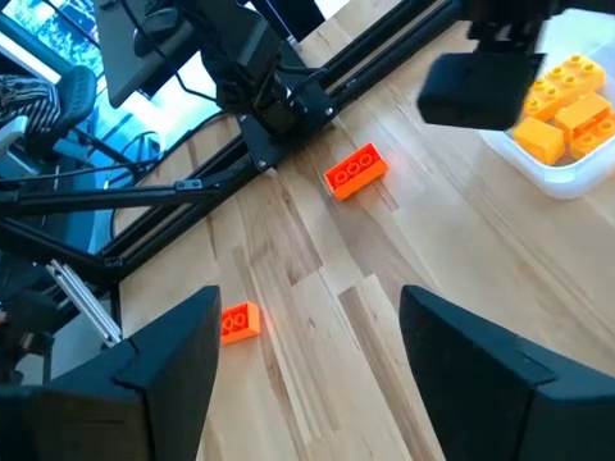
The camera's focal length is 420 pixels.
> If the aim is to nudge the yellow block @ [577, 77] so it ends up nearer the orange block @ [363, 167], should the gripper contact the yellow block @ [577, 77] on its right or left side from the camera's perspective?
right
> Supposing the image were spun a quarter turn four times, would the yellow block @ [577, 77] lie to the right or left of the orange block @ [363, 167]?
right
> Ranked by vertical place in the image, with rank 1 nearest the top edge, which of the yellow block @ [577, 77] or the orange block @ [363, 167] has the lower-numbered rank?
the yellow block
> Ranking the objects by how close they appear to the image's bottom edge, closest first, does the orange block @ [363, 167] rank above the yellow block @ [577, 77]?
yes
